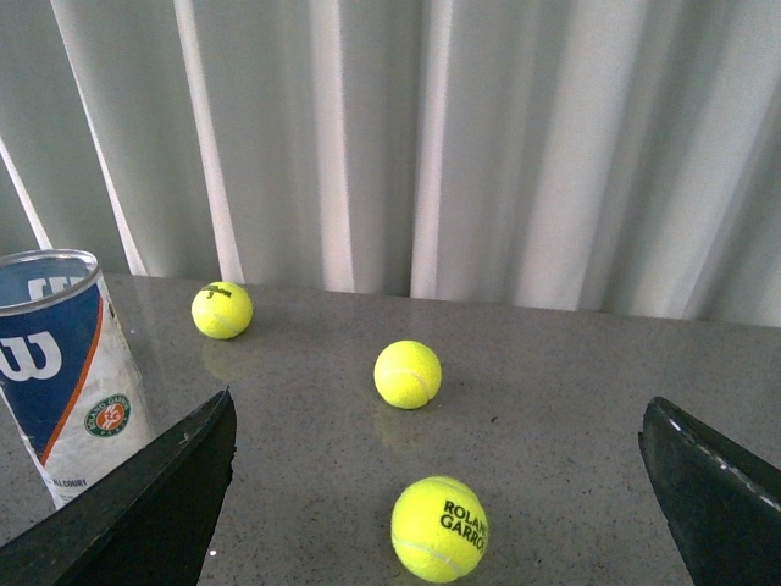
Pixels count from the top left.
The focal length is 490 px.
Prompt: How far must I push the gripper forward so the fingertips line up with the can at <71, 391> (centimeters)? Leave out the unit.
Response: 13

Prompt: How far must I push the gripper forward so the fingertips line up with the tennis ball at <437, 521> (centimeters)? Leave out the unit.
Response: 12

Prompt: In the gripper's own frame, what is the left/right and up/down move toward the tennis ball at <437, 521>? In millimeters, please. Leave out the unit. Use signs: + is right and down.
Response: 21, 208

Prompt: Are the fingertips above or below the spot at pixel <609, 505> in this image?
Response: above

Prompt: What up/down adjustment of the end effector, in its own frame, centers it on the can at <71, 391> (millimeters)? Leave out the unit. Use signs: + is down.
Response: 109

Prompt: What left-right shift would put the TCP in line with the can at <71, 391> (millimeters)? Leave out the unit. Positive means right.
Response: -186

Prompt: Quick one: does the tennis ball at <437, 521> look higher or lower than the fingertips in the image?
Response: lower

